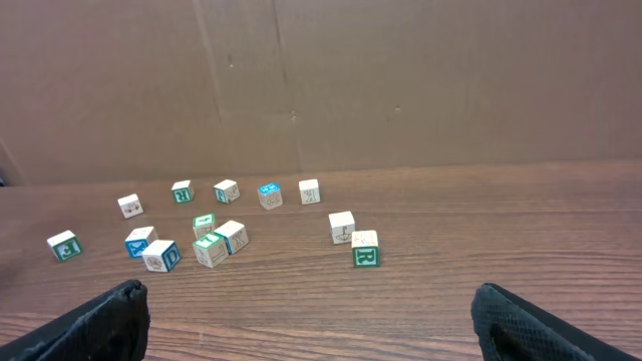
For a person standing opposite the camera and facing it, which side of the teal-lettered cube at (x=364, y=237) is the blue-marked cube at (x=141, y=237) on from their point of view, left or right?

right

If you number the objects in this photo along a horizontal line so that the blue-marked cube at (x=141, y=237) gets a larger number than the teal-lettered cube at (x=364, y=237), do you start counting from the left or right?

right

